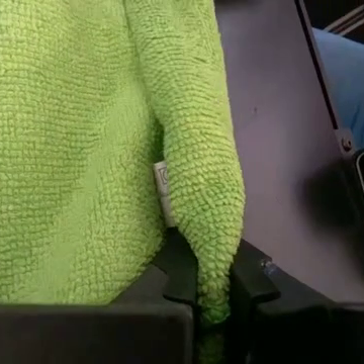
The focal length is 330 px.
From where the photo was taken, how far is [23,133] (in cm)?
9.1

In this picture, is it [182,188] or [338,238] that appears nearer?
[182,188]

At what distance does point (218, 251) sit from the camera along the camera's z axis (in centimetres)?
8.0

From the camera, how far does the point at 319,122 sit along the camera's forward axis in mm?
165

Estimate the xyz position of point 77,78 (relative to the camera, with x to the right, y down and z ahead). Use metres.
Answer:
(-0.034, -0.033, 0.104)

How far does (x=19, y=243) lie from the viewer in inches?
3.40

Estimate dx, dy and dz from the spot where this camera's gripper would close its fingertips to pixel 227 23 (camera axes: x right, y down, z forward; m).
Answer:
(0.013, -0.085, 0.026)

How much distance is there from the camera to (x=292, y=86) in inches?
6.14

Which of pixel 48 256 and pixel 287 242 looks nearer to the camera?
pixel 48 256

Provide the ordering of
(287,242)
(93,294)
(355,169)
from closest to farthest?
(93,294)
(287,242)
(355,169)

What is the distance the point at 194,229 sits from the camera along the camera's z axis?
0.083 m

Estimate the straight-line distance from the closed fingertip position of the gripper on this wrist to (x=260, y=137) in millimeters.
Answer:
53

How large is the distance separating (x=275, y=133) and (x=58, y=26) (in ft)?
0.305

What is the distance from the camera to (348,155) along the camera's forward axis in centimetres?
17.8

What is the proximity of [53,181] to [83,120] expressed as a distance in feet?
0.074

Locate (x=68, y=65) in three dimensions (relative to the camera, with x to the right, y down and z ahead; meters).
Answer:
(-0.036, -0.037, 0.103)

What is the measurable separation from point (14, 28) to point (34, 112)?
0.025 m

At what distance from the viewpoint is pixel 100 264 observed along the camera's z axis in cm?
8.5

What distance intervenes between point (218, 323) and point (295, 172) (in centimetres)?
8.8

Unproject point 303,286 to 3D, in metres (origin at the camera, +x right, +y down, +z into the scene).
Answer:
(0.024, 0.021, 0.065)

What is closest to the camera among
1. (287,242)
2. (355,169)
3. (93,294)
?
(93,294)

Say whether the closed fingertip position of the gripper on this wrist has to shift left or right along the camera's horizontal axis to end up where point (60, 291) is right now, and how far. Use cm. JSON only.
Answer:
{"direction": "left", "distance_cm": 3.7}

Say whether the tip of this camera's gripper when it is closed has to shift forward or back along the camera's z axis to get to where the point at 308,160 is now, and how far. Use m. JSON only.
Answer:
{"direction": "forward", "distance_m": 0.044}

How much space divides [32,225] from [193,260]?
0.047 meters

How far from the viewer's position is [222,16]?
0.134 meters

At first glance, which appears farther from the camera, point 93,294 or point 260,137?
point 260,137
